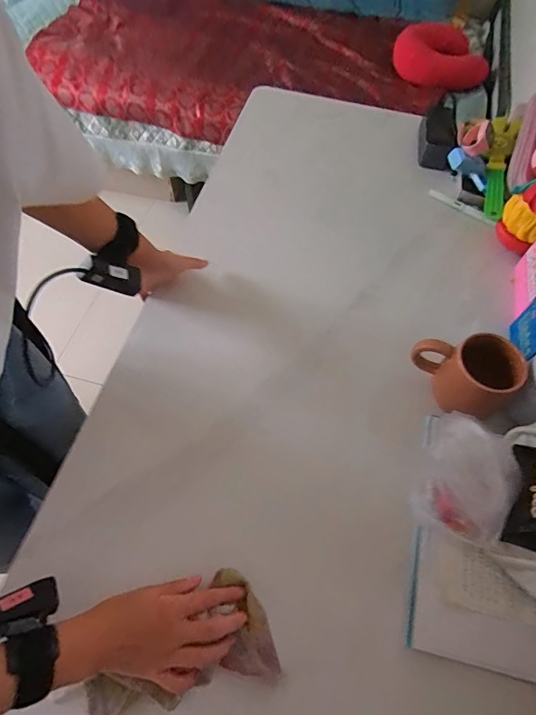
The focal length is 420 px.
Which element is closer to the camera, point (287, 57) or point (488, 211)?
point (488, 211)

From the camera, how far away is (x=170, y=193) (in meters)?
1.725

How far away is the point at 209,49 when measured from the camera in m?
1.477

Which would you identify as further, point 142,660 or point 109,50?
point 109,50

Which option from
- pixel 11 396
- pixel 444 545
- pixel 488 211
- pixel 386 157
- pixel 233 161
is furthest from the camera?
pixel 233 161

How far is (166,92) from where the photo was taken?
1.395 m

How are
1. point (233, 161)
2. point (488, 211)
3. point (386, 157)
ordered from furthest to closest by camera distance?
point (233, 161) > point (386, 157) > point (488, 211)

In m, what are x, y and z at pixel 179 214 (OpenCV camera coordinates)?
(-0.369, -0.595, 1.785)

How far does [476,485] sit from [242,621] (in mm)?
281

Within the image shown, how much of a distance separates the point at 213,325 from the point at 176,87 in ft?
3.811

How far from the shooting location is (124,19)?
61.35 inches

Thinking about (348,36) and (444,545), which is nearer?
(444,545)

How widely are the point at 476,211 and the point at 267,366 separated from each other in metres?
0.468

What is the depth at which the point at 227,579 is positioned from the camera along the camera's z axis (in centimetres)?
43.1

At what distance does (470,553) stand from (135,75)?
163.9 centimetres

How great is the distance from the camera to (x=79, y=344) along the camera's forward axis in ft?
2.491

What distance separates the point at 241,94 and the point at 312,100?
0.487 metres

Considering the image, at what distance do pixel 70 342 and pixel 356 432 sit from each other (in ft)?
1.749

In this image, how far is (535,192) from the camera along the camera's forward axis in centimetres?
60.1

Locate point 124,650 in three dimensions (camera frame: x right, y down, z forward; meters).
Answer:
(-0.128, 0.262, 0.370)

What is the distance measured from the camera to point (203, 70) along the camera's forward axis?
142.9cm

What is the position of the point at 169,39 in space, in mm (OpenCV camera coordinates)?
(-345, -1122, 1529)

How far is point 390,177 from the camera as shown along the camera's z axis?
864mm
